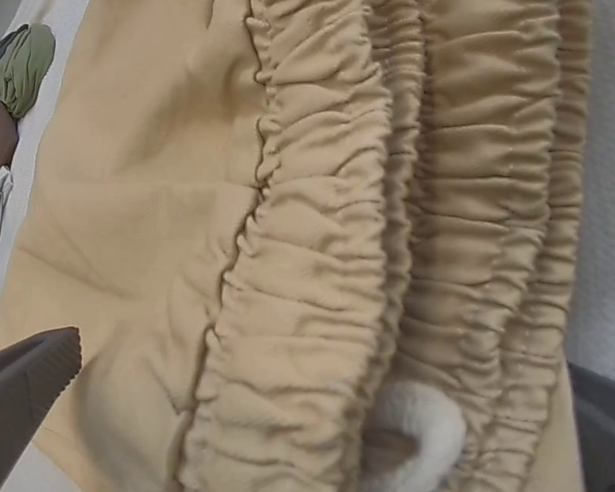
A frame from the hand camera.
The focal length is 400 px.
Input: Can you tell me which is farther away, the point at (1, 173) or the point at (595, 134)?
Output: The point at (1, 173)
Input: distance camera the point at (60, 25)
Output: 36.8 cm
Input: Depth to the point at (20, 398), please.
Output: 7.0 cm
Input: How far is the point at (35, 113) from where the picture was taken?
Output: 34.4 cm
Input: distance from camera to the point at (589, 326)?
Output: 6.7 cm
Input: What's the distance from my viewpoint to the point at (30, 35)?
Output: 36.8 cm
